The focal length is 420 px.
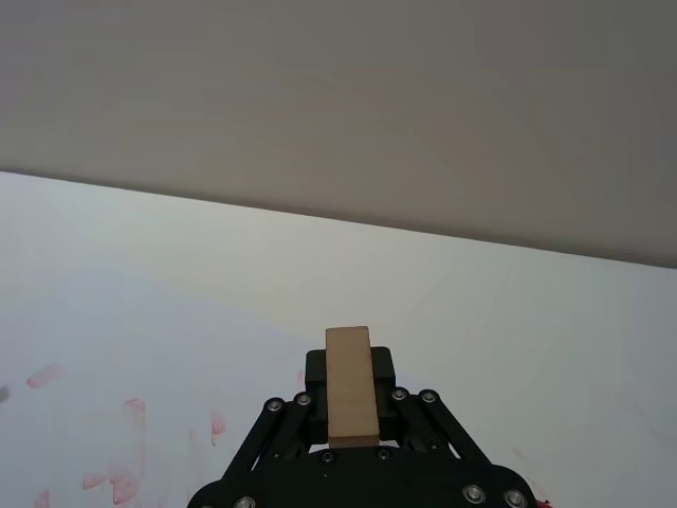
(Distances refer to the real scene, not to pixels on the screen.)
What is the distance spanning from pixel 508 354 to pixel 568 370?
3.5 cm

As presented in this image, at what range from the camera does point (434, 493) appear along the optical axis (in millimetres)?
101

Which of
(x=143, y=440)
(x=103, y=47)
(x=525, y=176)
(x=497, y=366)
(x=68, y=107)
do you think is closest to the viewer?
(x=143, y=440)

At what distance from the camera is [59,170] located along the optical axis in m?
0.45

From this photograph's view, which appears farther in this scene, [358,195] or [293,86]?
[358,195]

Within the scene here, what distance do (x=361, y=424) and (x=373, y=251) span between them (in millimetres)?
199

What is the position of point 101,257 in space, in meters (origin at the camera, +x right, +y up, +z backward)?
(-0.193, -0.003, -0.340)

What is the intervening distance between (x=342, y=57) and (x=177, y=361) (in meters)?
0.23

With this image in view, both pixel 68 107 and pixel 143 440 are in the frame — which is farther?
pixel 68 107

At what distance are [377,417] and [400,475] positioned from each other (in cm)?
3.8

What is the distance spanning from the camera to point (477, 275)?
307 mm

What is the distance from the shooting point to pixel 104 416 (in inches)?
9.52

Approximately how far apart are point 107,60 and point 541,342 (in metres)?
0.39

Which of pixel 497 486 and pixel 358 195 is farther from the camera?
pixel 358 195

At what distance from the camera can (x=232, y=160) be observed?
365mm

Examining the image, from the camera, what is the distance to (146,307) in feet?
0.99

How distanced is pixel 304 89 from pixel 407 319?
18.0 cm

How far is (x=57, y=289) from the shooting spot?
316 millimetres

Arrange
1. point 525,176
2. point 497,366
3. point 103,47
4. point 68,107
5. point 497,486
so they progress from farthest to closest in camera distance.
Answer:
1. point 68,107
2. point 103,47
3. point 525,176
4. point 497,366
5. point 497,486

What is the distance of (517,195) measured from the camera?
1.004 feet

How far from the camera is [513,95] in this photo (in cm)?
26.1

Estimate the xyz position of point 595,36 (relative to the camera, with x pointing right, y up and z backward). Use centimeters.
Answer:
(14.3, 12.0, -22.8)

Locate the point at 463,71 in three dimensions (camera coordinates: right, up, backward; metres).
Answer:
(0.080, 0.115, -0.260)
